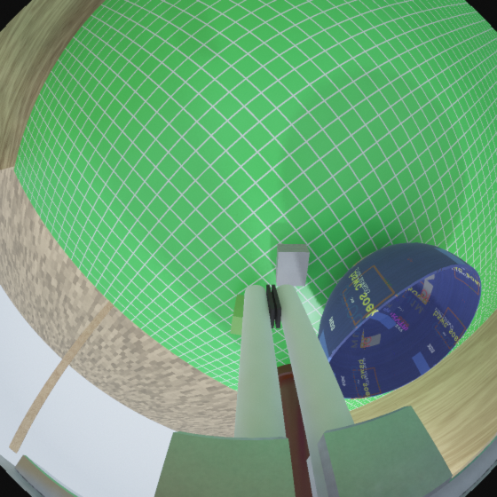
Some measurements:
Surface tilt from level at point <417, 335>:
71°
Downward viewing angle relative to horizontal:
65°
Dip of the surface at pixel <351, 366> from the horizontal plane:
75°
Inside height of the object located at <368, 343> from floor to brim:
105 mm
